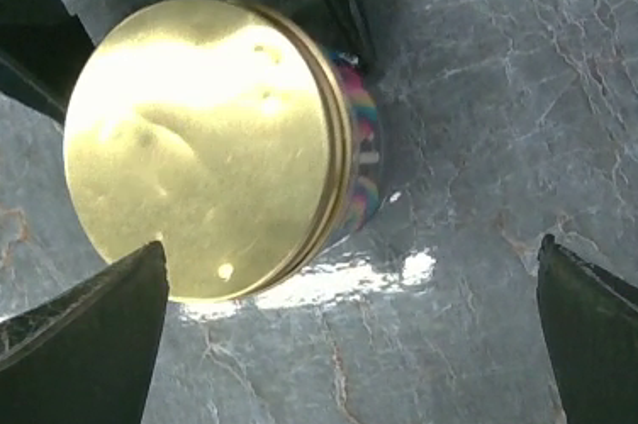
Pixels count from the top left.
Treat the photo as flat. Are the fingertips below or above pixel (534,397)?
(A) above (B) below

(A)

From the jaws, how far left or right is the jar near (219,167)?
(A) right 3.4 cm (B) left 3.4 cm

(B)

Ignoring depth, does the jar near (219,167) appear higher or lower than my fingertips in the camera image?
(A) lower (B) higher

(B)

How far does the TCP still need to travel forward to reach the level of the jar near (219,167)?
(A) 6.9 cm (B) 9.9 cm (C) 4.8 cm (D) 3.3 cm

(D)

